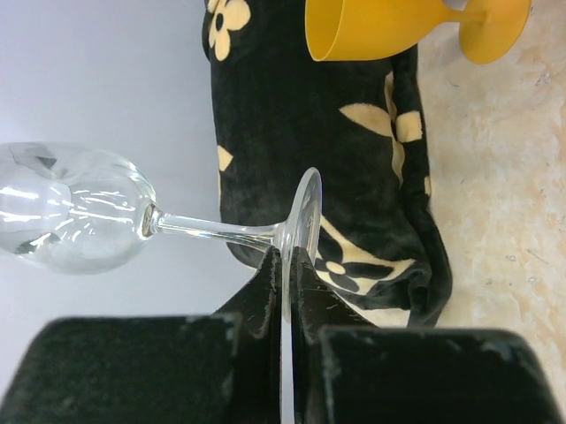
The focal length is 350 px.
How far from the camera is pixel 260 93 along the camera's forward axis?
1.377ft

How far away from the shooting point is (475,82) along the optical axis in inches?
13.21

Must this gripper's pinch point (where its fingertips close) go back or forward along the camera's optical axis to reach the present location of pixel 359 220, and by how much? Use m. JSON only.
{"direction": "forward", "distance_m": 0.244}

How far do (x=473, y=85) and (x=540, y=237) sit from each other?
15.7 centimetres

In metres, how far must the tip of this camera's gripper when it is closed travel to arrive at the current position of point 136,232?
0.07

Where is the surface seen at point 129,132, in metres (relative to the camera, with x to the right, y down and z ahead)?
(-0.278, -0.140, 0.604)

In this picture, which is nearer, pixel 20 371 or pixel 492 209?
pixel 20 371

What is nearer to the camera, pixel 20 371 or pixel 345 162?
pixel 20 371

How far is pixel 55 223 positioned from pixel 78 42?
57.7cm

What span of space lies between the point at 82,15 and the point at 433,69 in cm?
57.8

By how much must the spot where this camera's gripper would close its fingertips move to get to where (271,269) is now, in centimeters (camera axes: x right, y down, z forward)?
(-0.6, 0.0, -3.4)

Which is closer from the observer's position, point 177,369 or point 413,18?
point 177,369

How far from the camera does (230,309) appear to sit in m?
0.08

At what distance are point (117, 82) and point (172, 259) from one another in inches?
12.81

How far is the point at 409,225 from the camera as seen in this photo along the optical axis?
40.6 cm

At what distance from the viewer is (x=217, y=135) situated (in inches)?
19.97

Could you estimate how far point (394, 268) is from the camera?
0.39m

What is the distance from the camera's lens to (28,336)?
21.83 inches

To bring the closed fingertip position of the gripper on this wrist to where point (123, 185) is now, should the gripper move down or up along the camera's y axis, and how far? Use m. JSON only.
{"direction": "up", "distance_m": 0.032}

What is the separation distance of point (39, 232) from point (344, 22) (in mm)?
226

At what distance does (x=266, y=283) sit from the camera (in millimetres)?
103

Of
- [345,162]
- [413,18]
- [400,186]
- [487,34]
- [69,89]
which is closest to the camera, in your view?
[413,18]

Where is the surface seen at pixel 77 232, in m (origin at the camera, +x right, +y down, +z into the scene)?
(-0.095, 0.009, 0.155)

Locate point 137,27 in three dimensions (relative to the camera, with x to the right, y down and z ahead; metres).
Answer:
(-0.267, -0.329, 0.609)

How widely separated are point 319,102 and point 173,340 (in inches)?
15.13

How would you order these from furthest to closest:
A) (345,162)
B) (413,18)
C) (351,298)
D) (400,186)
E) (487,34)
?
(351,298)
(400,186)
(345,162)
(487,34)
(413,18)

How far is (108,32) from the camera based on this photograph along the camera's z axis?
1.952ft
